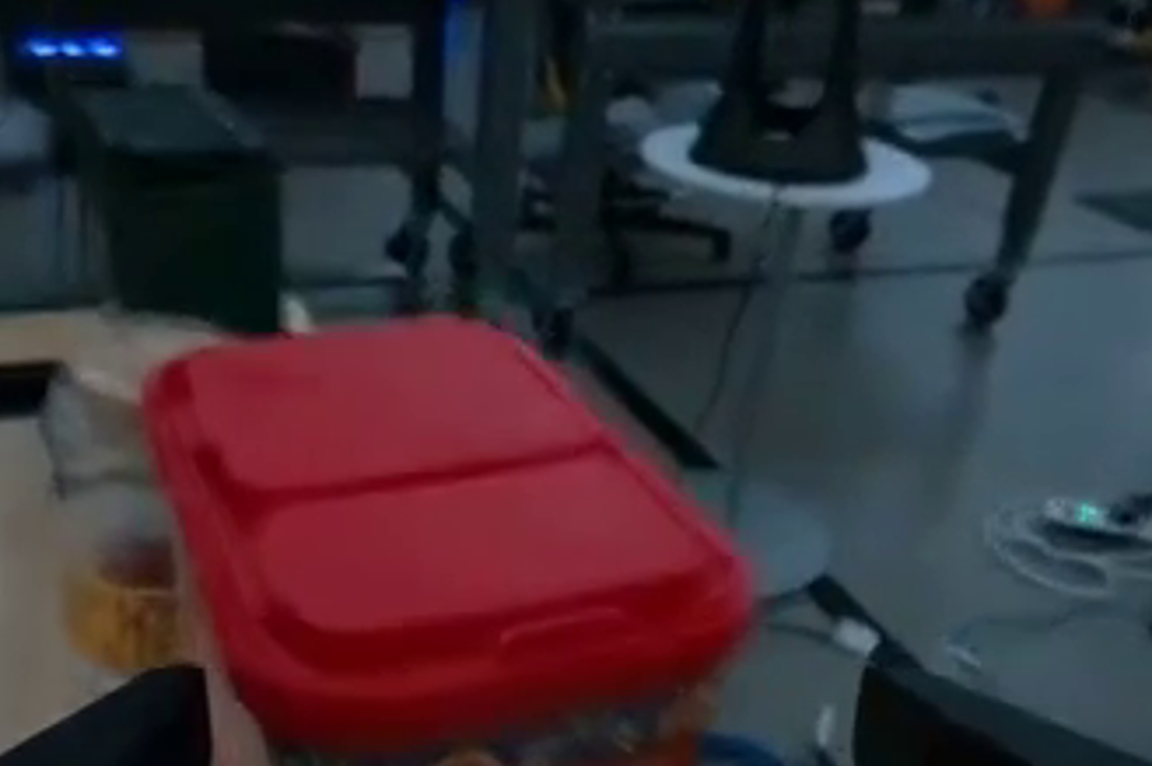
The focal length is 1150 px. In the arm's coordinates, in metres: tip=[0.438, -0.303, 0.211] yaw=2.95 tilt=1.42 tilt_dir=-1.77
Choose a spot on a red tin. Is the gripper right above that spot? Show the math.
Red tin: pixel (435, 687)
Going straight down, the gripper lands at: (538, 713)
Error right in the image ≈ -0.011 m
Error up in the image ≈ -0.016 m (measured parallel to the ground, though from here the point appears above the landing spot)
Image right, in the arm's axes = (cos(yaw), sin(yaw)) = (cos(2.95), sin(2.95)) = (-0.982, 0.190)
Image up, in the arm's axes = (-sin(yaw), cos(yaw)) = (-0.190, -0.982)
Move = error right × image right + error up × image up = -0.011 × (-0.982, 0.190) + (-0.016) × (-0.190, -0.982) = (0.014, 0.014) m
Goal = tip + move = (0.438, -0.303) + (0.014, 0.014) = (0.452, -0.289) m
Length of the move = √(0.014² + 0.014²) = 0.01980 m
Lined up (within 0.02 m)? 0.01980 < 0.02, so yes
